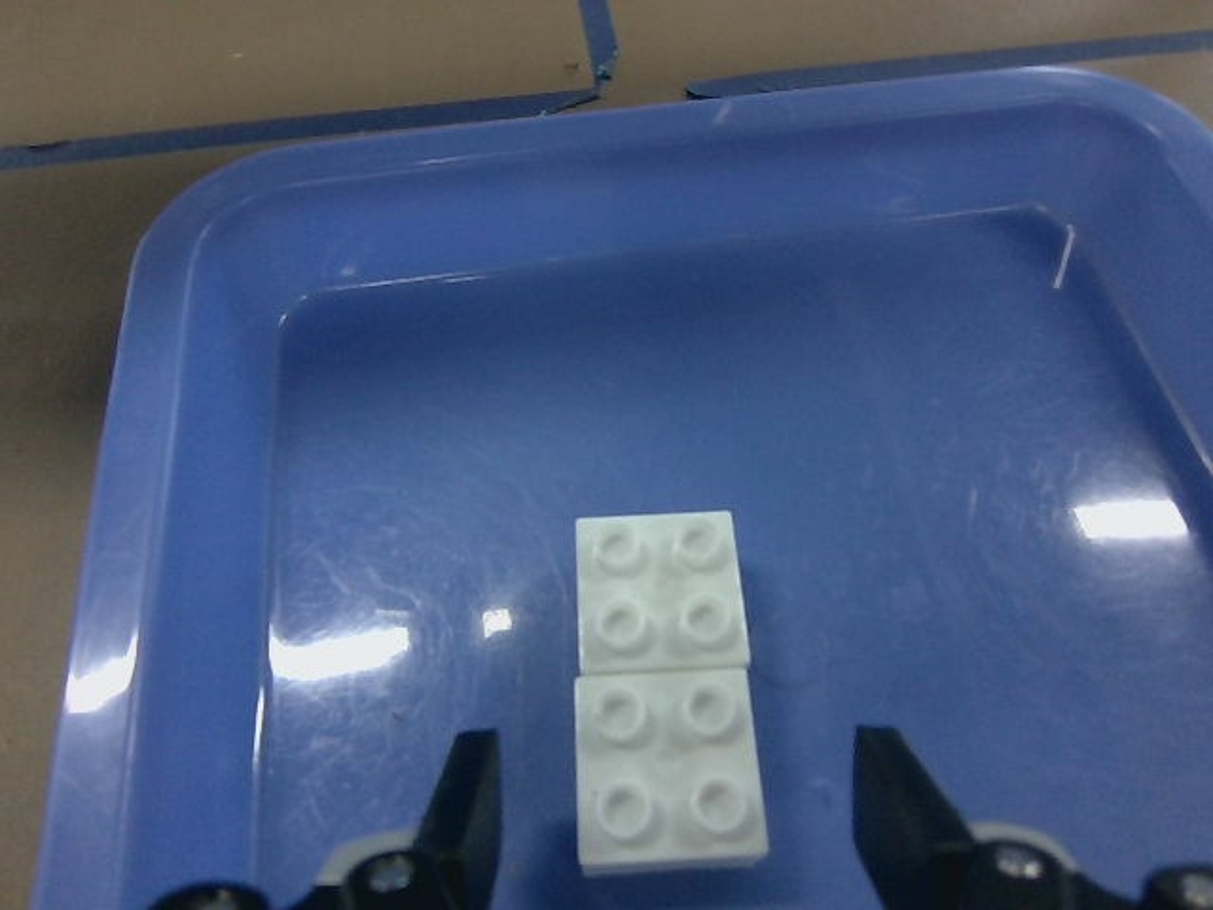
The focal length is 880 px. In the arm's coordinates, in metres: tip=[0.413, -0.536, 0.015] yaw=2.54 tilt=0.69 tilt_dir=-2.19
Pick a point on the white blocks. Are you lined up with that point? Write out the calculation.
White blocks: at (669, 685)
Going straight down, the gripper lands at: (675, 772)
Offset right in the image ≈ -0.001 m
Offset up in the image ≈ 0.014 m
Image right, in the arm's axes = (cos(yaw), sin(yaw)) = (cos(2.54), sin(2.54)) = (-0.824, 0.566)
Image up, in the arm's axes = (-sin(yaw), cos(yaw)) = (-0.566, -0.824)
Move = offset right · image right + offset up · image up = -0.001 · (-0.824, 0.566) + 0.014 · (-0.566, -0.824) = (-0.007, -0.012) m
Target = tip + move = (0.413, -0.536) + (-0.007, -0.012) = (0.406, -0.548) m
Distance to move = √((-0.007)² + (-0.012)²) = 0.014 m
Lined up (within 0.02 m)? 0.014 < 0.02, so yes
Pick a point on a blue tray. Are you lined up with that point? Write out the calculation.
Blue tray: at (169, 571)
Going straight down, the gripper lands at: (675, 772)
Offset right in the image ≈ -0.096 m
Offset up in the image ≈ 0.035 m
Image right, in the arm's axes = (cos(yaw), sin(yaw)) = (cos(2.54), sin(2.54)) = (-0.824, 0.566)
Image up, in the arm's axes = (-sin(yaw), cos(yaw)) = (-0.566, -0.824)
Move = offset right · image right + offset up · image up = -0.096 · (-0.824, 0.566) + 0.035 · (-0.566, -0.824) = (0.059, -0.083) m
Target = tip + move = (0.413, -0.536) + (0.059, -0.083) = (0.472, -0.619) m
Distance to move = √(0.059² + (-0.083)²) = 0.102 m
Lined up (within 0.02 m)? 0.102 ≥ 0.02, so no
